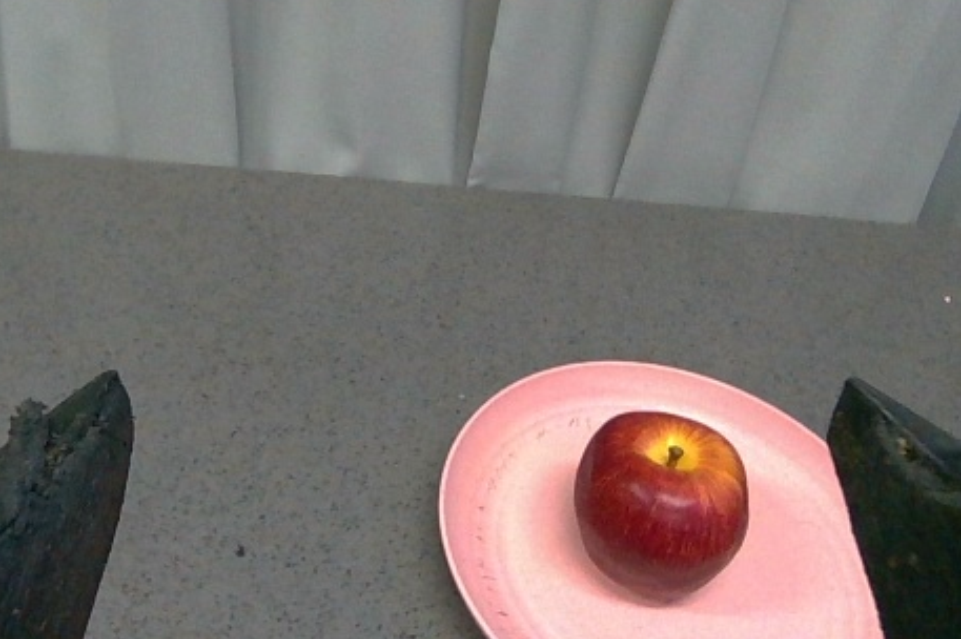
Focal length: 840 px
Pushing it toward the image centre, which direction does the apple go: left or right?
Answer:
Left.
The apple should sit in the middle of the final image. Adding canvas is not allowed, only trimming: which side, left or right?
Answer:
Left.
